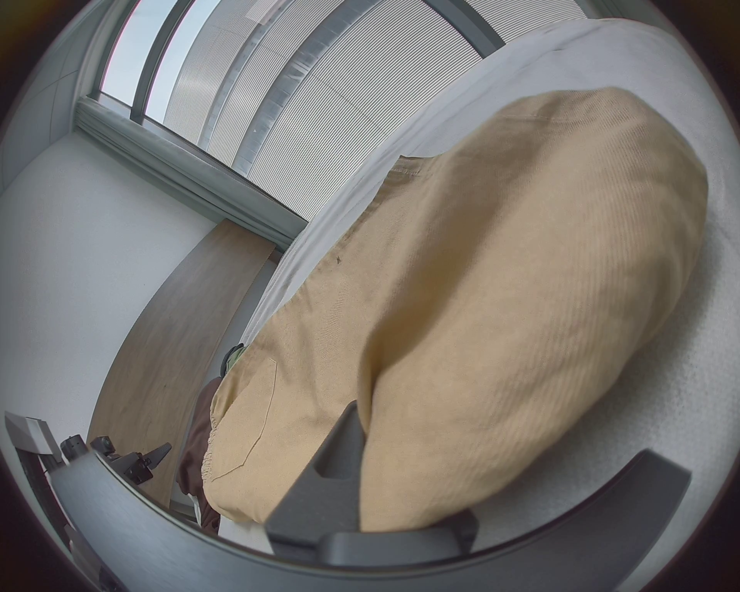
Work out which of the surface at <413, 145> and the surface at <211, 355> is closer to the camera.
The surface at <413, 145>.

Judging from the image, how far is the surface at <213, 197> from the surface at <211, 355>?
Around 0.894 metres.

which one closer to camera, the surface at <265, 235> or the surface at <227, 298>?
The surface at <227, 298>.

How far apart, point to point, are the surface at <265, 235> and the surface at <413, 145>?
Around 1.138 metres.

